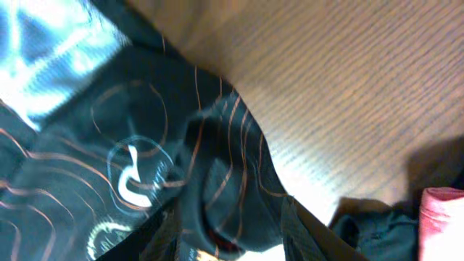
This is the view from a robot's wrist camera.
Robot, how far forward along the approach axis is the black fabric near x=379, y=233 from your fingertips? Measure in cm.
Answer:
4.8 cm
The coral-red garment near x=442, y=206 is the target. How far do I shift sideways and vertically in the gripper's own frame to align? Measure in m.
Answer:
Right 0.131 m, down 0.032 m
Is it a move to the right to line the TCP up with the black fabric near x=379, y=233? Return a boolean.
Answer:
True
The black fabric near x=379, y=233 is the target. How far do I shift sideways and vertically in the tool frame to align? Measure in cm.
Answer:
Right 10.5 cm, down 6.3 cm
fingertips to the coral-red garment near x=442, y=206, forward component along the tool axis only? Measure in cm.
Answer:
4.1 cm
